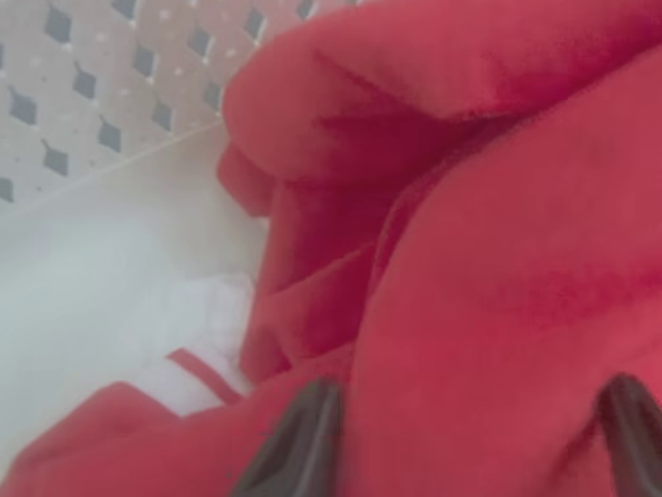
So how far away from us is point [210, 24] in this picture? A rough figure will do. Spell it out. one hundred sixty-seven millimetres
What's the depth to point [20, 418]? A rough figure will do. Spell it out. one hundred seventy-four millimetres
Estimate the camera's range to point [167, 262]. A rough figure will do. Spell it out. one hundred eighty-nine millimetres
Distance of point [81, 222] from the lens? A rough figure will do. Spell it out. one hundred eighty-six millimetres
